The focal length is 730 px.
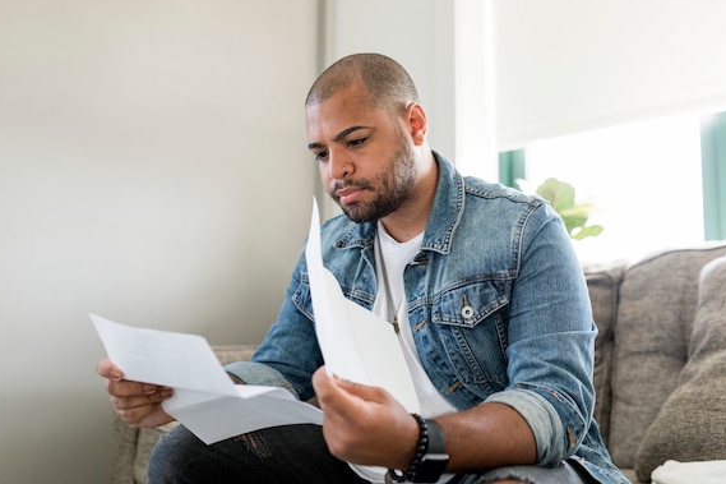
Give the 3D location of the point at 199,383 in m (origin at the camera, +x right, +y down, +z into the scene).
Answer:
(-0.18, 0.15, 0.79)

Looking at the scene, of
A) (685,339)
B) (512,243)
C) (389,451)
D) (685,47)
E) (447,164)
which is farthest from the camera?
(685,47)

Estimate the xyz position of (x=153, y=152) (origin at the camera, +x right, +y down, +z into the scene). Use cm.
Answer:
(-70, -30, 243)

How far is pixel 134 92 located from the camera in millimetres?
2393

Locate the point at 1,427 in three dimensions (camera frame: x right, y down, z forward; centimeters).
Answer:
(-102, 52, 207)

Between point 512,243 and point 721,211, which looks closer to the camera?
point 512,243

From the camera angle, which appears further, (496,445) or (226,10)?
(226,10)

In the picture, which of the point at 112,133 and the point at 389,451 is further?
the point at 112,133

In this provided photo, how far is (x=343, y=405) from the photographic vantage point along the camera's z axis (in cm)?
68

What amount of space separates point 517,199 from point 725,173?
1.30 meters

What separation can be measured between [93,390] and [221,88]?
1.12 metres

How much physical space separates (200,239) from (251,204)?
261 millimetres

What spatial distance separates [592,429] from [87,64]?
1903 mm

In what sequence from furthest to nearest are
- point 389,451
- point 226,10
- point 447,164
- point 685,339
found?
point 226,10 > point 685,339 > point 447,164 > point 389,451

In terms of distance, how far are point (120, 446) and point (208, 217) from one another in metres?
0.88

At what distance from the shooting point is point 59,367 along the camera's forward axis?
7.16 ft

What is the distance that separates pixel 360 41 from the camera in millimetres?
2841

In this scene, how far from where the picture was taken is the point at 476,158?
2510mm

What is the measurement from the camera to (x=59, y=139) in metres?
2.23

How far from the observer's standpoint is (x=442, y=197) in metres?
1.23

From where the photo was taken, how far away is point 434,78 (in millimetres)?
2519

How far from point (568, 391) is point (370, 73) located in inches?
25.7

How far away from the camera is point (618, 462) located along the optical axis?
1.57 metres
